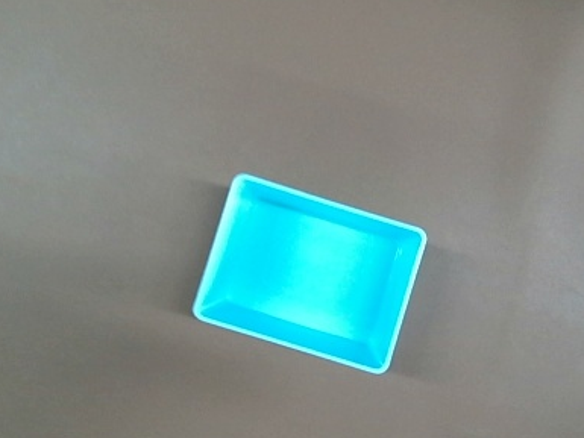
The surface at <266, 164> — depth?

Roughly 19.4 inches.

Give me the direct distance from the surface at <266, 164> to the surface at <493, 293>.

Roughly 8.6 inches.

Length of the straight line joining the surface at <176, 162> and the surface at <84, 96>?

Roughly 3.7 inches.

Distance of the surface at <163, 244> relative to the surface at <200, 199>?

Roughly 1.9 inches.

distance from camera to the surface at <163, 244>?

Roughly 19.4 inches.

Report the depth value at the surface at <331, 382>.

Roughly 18.9 inches.

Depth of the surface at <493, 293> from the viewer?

Roughly 18.8 inches.

